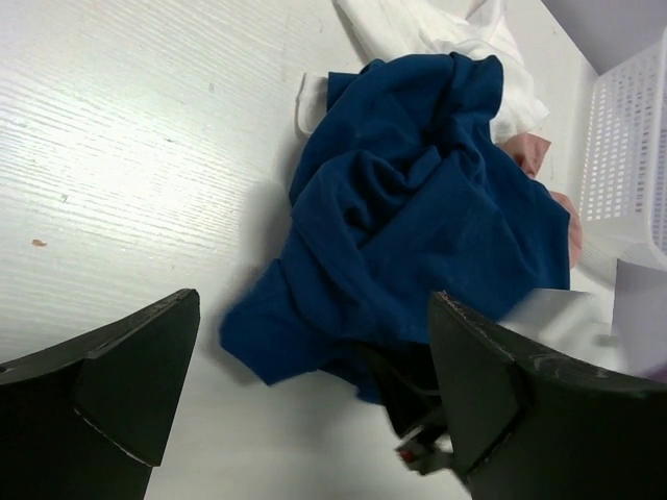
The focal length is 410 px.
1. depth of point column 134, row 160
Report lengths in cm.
26.3 cm
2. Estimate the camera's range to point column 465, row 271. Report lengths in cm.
36.2 cm
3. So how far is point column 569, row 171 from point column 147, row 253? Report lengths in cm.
62.3 cm
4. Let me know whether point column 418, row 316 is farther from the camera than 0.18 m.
yes
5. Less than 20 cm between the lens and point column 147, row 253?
no
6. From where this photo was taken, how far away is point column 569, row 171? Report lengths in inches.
24.7 in
